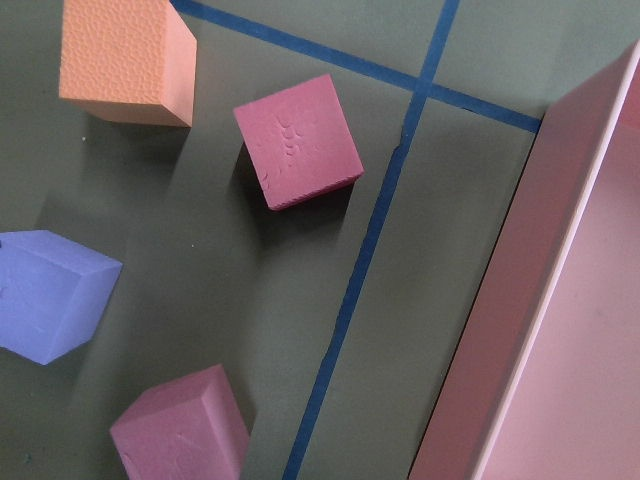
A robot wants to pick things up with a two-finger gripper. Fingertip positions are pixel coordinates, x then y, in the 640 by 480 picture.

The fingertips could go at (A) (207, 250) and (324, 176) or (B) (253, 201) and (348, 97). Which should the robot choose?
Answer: B

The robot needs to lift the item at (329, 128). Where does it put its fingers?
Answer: [[241, 172], [360, 127]]

